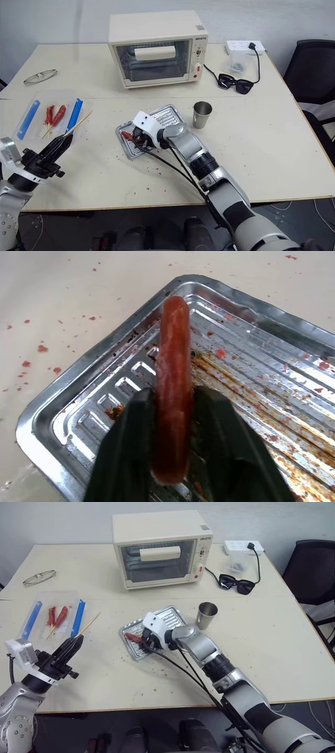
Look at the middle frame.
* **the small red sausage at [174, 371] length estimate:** 9 cm
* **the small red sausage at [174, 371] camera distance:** 9 cm
